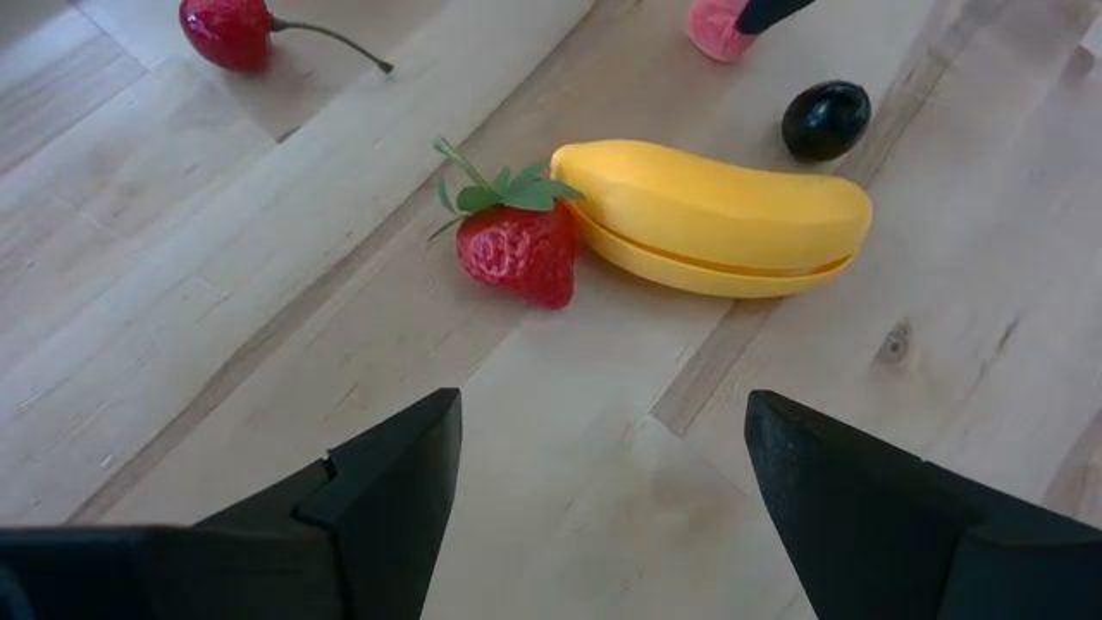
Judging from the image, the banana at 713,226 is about 79 mm long.
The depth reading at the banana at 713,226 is 141 mm.
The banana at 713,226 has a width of 34 mm.
